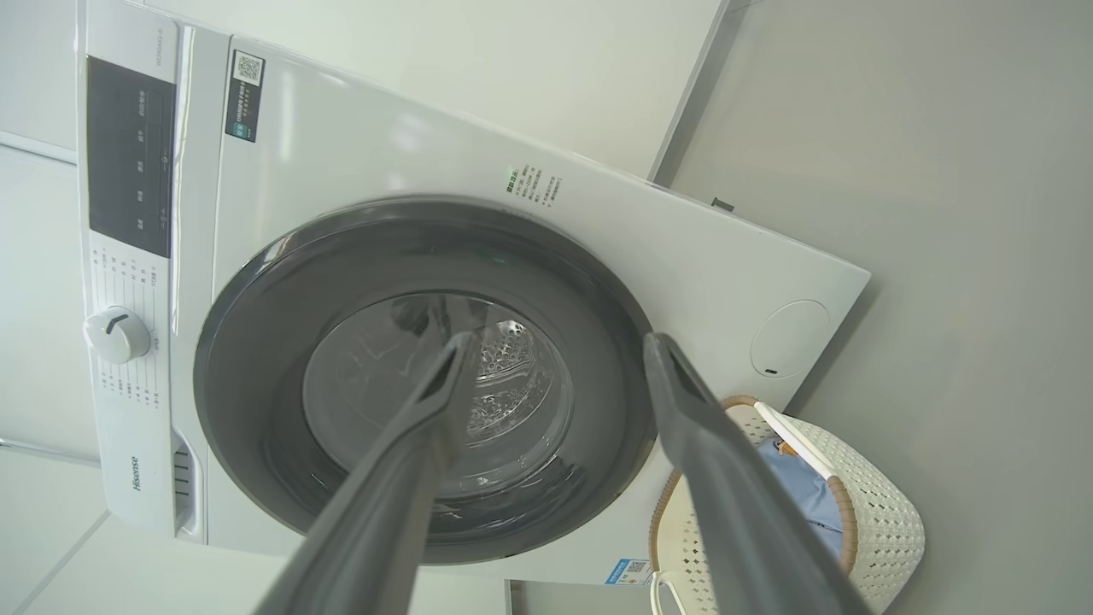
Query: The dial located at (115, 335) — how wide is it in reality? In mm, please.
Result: 55 millimeters.
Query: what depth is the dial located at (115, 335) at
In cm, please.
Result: 37.2 centimeters.
